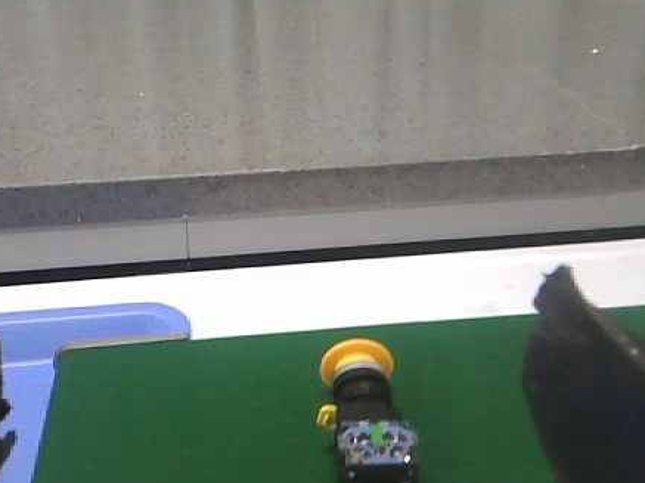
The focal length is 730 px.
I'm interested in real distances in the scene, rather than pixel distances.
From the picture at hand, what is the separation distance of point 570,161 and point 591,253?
3.37 inches

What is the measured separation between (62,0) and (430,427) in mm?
918

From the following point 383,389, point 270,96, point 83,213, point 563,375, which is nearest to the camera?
point 563,375

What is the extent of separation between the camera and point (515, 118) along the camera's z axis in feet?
2.211

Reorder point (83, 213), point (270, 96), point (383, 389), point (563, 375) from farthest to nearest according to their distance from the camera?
point (270, 96), point (83, 213), point (383, 389), point (563, 375)

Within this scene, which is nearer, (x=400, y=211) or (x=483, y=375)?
(x=483, y=375)

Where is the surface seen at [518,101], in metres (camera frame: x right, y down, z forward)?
(0.188, -0.136, 0.714)

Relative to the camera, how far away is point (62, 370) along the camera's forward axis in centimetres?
41.4

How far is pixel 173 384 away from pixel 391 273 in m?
0.262

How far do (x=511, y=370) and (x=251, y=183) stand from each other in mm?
257

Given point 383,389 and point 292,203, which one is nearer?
point 383,389

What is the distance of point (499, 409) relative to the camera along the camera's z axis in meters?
0.403

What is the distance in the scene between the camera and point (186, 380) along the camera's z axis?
0.411 metres

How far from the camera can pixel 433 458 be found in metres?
0.374

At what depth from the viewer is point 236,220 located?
0.606 metres

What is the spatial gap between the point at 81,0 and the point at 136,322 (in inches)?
28.63

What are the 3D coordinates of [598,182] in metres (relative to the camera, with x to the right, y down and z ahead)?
(0.234, -0.051, 0.643)

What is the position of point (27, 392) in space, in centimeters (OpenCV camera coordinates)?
(-20.1, 10.3, 49.2)

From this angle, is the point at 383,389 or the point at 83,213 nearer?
the point at 383,389

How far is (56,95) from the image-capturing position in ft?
2.364

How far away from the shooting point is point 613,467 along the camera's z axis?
10.0 cm

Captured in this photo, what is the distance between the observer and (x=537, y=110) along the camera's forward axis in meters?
0.691

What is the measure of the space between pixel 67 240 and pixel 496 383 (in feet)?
1.174
